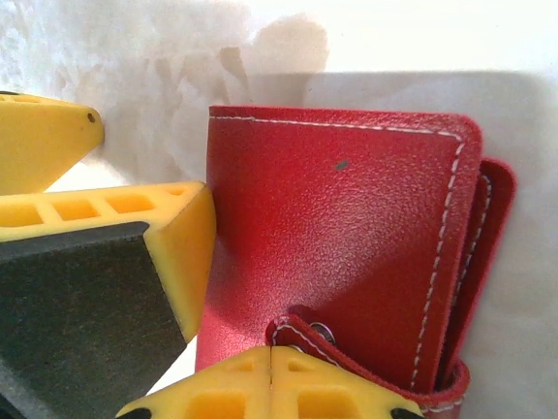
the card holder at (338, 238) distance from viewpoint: 8.2 cm
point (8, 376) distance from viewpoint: 6.3 cm
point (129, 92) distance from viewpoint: 15.5 cm
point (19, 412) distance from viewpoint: 7.4 cm
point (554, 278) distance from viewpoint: 6.9 cm
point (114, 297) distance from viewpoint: 7.2 cm
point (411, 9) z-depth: 7.9 cm
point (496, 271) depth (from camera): 7.5 cm
